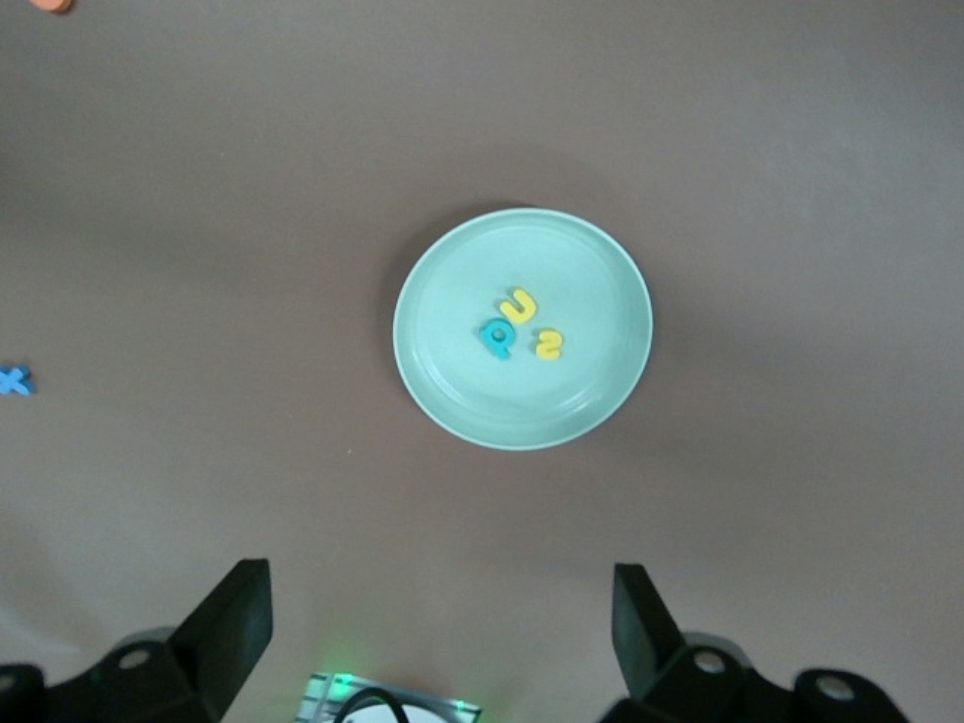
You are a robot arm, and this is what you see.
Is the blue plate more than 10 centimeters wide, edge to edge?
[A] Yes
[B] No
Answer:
[A] Yes
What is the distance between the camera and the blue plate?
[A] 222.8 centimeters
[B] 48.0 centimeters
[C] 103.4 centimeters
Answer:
[B] 48.0 centimeters
